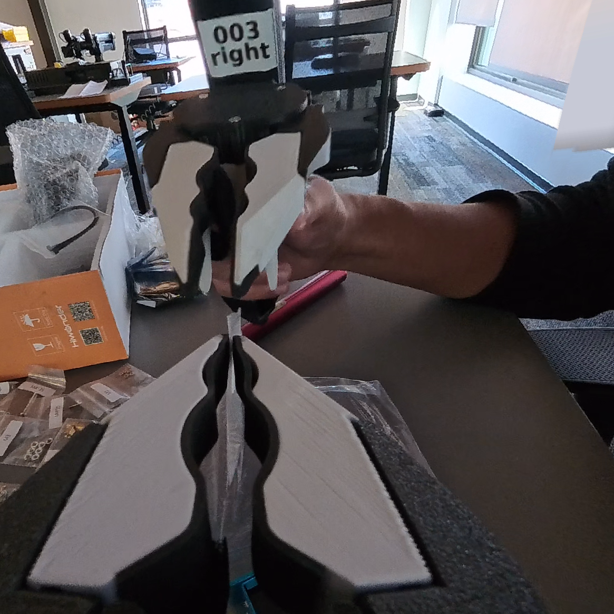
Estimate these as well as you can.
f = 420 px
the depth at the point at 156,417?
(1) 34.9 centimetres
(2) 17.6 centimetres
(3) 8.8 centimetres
(3) 8.8 centimetres
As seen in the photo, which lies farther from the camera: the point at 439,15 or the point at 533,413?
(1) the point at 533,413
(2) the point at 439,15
(2) the point at 439,15
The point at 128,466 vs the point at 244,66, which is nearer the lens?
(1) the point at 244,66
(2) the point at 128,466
(2) the point at 128,466
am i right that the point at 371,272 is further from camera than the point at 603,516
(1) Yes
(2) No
(1) Yes
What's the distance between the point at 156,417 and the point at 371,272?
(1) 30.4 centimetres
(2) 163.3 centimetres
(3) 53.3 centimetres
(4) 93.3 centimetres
(1) 30.4 centimetres
